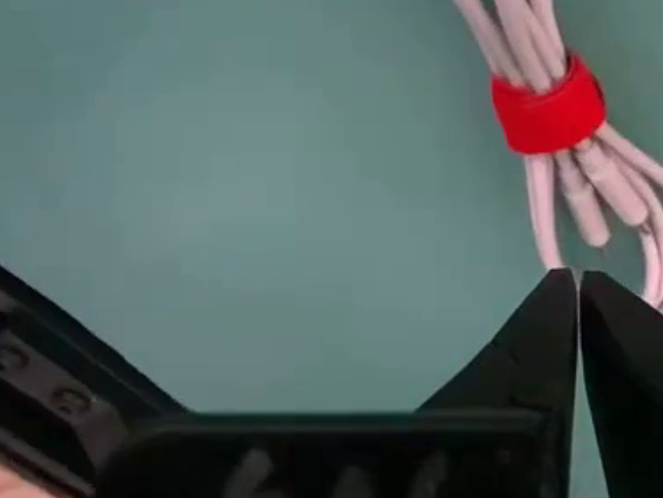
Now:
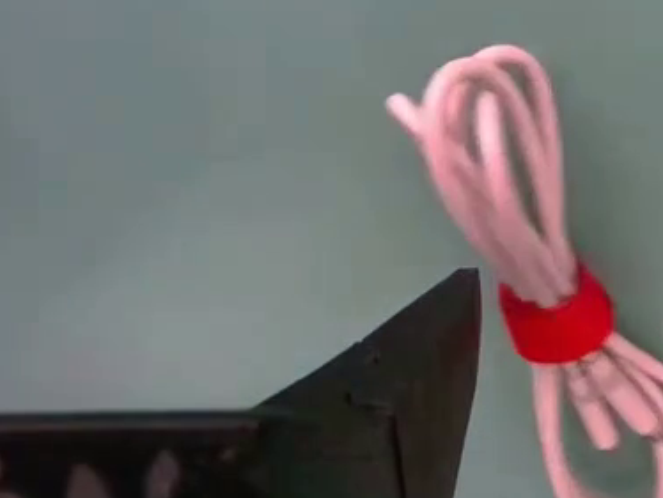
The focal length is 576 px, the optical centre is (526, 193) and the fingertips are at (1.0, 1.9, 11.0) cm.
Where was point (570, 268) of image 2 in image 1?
[560, 52]
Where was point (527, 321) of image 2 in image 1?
[519, 108]
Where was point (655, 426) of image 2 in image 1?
[644, 217]
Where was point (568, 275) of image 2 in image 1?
[559, 58]
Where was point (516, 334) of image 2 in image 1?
[508, 125]
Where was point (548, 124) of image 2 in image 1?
out of view
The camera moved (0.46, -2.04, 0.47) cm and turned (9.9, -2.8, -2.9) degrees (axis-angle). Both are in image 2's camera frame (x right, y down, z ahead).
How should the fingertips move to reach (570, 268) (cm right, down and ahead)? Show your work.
Same point in image 1: (560, 52)
Lens distortion: small
With the camera's turn undone = (560, 52) rotated by (-9.9, 2.8, 2.9) degrees = (592, 156)
Parallax in y = 156 − 268 = -112 px
Pixels from centre = 156 − 193 = -37 px
Depth = (focal length × move down − pixels from centre × move ahead) ÷ parallax = (576 × (-2.04) − (-37) × 0.47) ÷ (-112) = (-1175.04 − (-17.39)) ÷ (-112) = -1157.65 ÷ (-112) = 10.3 cm
Right of the camera = (x − centre x) × depth ÷ focal length = (570 − 526) × 10.3 ÷ 576 = 0.8 cm
Down from the camera = (y − centre y) × depth ÷ focal length = (268 − 193) × 10.3 ÷ 576 = 1.3 cm
Offset = (right, down, depth) − fingertips = (0.8, 1.3, 10.3) − (1.0, 1.9, 11.0) = (-0.2, -0.6, -0.7) cm
Between the fingers? yes
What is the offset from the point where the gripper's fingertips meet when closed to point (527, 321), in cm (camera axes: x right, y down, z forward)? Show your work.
Same point in image 1: (519, 108)
Lens distortion: small
With the camera's turn undone = (519, 108) rotated by (-9.9, 2.8, 2.9) degrees = (549, 209)
Parallax in y = 209 − 321 = -112 px
Pixels from centre = 209 − 193 = 16 px
Depth = (focal length × move down − pixels from centre × move ahead) ÷ parallax = (576 × (-2.04) − 16 × 0.47) ÷ (-112) = (-1175.04 − 7.52) ÷ (-112) = -1182.56 ÷ (-112) = 10.6 cm
Right of the camera = (x − centre x) × depth ÷ focal length = (527 − 526) × 10.6 ÷ 576 = 0.0 cm
Down from the camera = (y − centre y) × depth ÷ focal length = (321 − 193) × 10.6 ÷ 576 = 2.4 cm
Offset = (right, down, depth) − fingertips = (0.0, 2.4, 10.6) − (1.0, 1.9, 11.0) = (-1.0, 0.5, -0.4) cm
Between the fingers? yes
